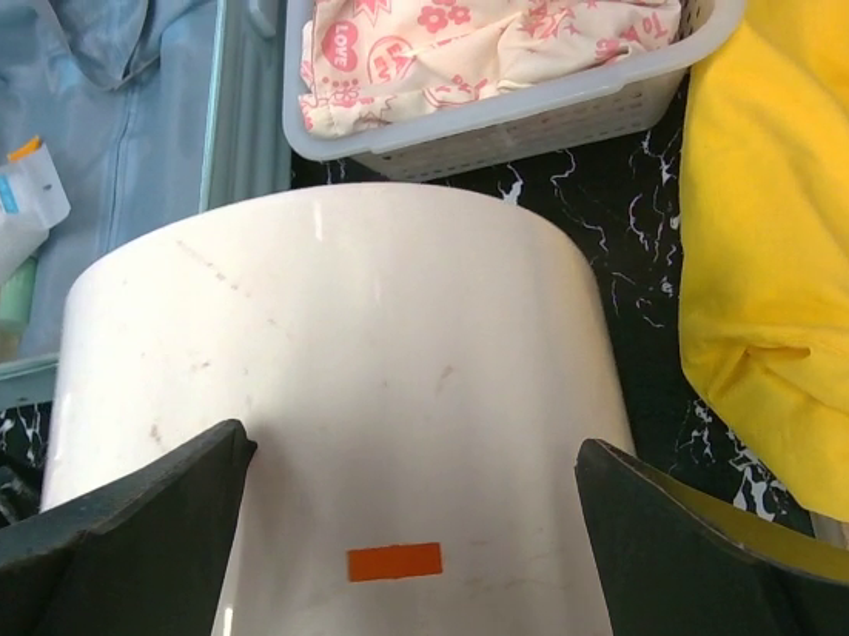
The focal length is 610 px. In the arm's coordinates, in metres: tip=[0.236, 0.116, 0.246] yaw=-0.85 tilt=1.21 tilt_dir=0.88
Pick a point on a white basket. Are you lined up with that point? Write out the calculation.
White basket: at (523, 111)
Going straight down, the gripper lands at: (410, 454)
Offset right in the image ~ 0.011 m
Offset up in the image ~ 0.203 m
Image right, in the arm's axes = (cos(yaw), sin(yaw)) = (cos(-0.85), sin(-0.85)) = (0.660, -0.751)
Image up, in the arm's axes = (-sin(yaw), cos(yaw)) = (0.751, 0.660)
Move = offset right * image right + offset up * image up = 0.011 * (0.660, -0.751) + 0.203 * (0.751, 0.660) = (0.160, 0.126) m
New position = tip + move = (0.236, 0.116) + (0.160, 0.126) = (0.396, 0.242) m
Distance to move = sqrt(0.160**2 + 0.126**2) = 0.204 m
Lined up (within 0.02 m)? 0.204 >= 0.02, so no
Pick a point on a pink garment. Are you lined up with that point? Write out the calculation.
Pink garment: at (385, 62)
Going straight down, the gripper lands at: (410, 454)
Offset right in the image ~ -0.068 m
Offset up in the image ~ 0.262 m
Image right, in the arm's axes = (cos(yaw), sin(yaw)) = (cos(-0.85), sin(-0.85)) = (0.660, -0.751)
Image up, in the arm's axes = (-sin(yaw), cos(yaw)) = (0.751, 0.660)
Move = offset right * image right + offset up * image up = -0.068 * (0.660, -0.751) + 0.262 * (0.751, 0.660) = (0.152, 0.224) m
New position = tip + move = (0.236, 0.116) + (0.152, 0.224) = (0.388, 0.340) m
Distance to move = sqrt(0.152**2 + 0.224**2) = 0.271 m
Lined up (within 0.02 m)? 0.271 >= 0.02, so no
